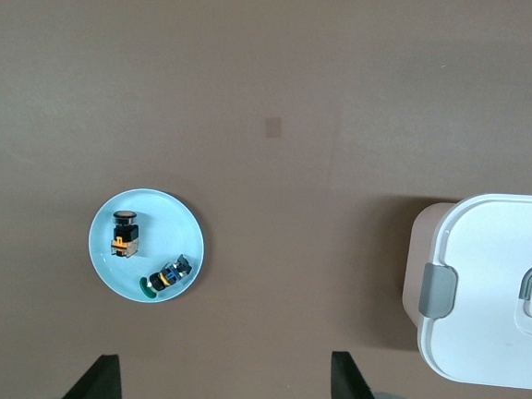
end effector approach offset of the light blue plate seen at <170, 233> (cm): 41.5
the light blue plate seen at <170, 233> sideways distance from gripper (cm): 11.9 to the left
